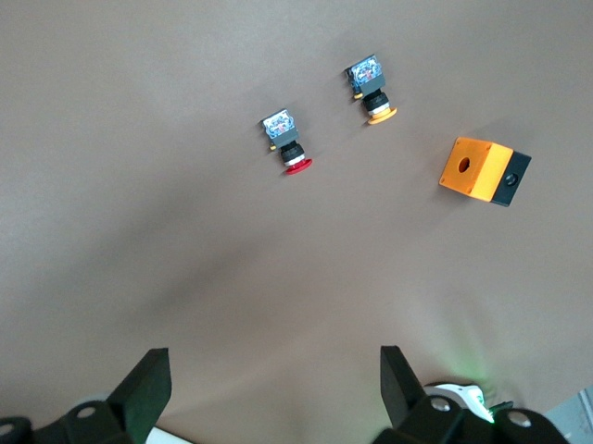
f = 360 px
In the real world, how wide is the orange box?
1) 9.7cm 2) 1.8cm 3) 3.1cm 4) 5.5cm
1
